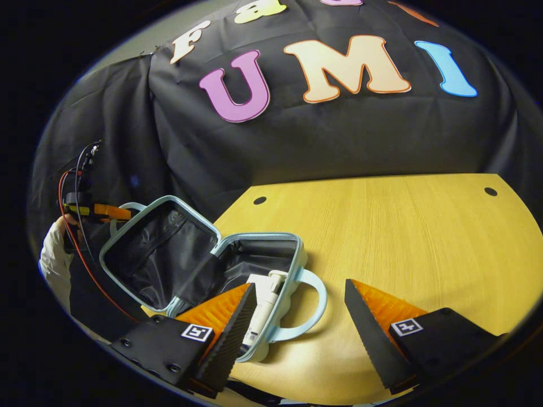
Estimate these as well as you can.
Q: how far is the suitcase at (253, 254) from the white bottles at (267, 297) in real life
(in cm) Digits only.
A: 16.2
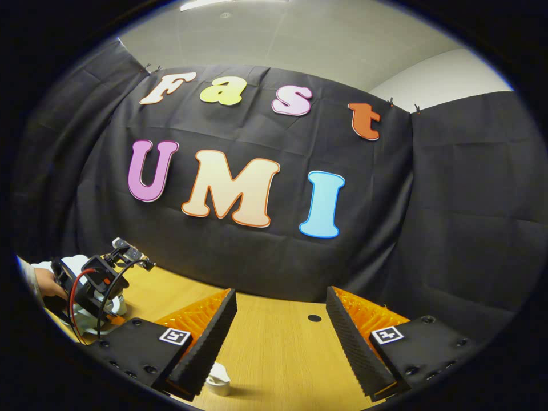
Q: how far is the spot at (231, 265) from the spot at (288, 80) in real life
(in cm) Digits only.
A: 109.5
